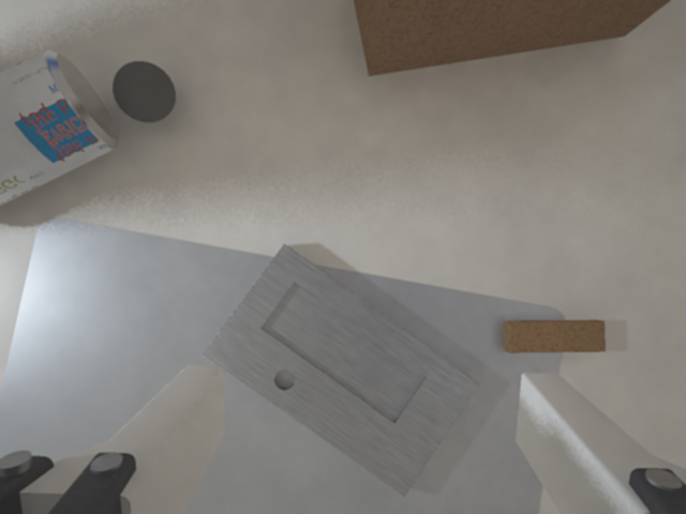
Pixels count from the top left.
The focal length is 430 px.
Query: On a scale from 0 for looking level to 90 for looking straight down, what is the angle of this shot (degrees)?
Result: around 85°
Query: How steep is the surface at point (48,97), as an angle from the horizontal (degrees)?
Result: around 15°
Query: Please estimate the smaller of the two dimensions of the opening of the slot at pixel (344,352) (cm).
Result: around 3.9 centimetres
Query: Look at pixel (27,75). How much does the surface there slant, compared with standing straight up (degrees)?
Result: around 73°
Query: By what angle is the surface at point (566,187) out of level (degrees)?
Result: around 0°
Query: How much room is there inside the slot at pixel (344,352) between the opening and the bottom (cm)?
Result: around 0.4 centimetres
